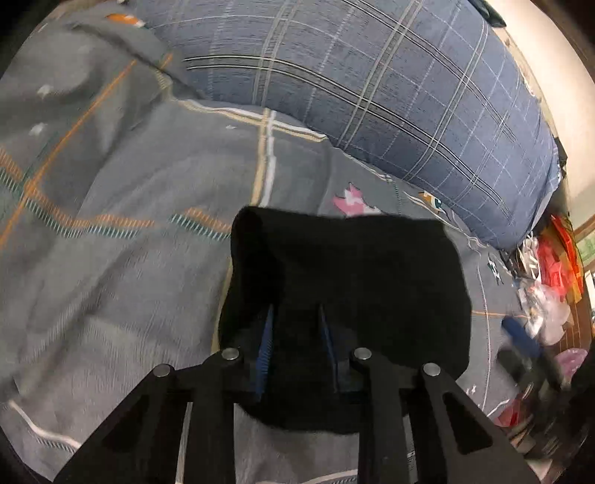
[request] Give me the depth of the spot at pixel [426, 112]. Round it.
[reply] Approx. 11 inches.
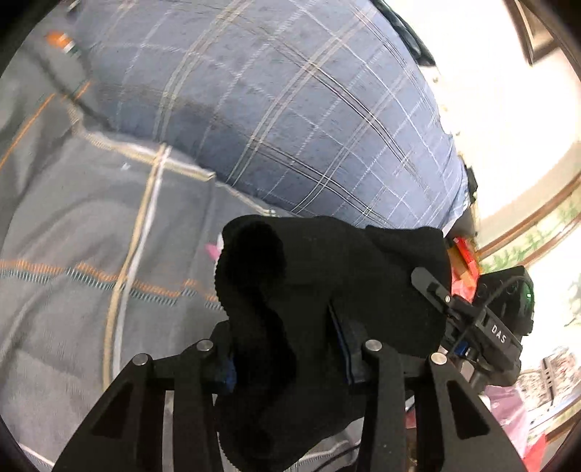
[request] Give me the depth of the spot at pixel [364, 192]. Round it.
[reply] Approx. 19 inches.
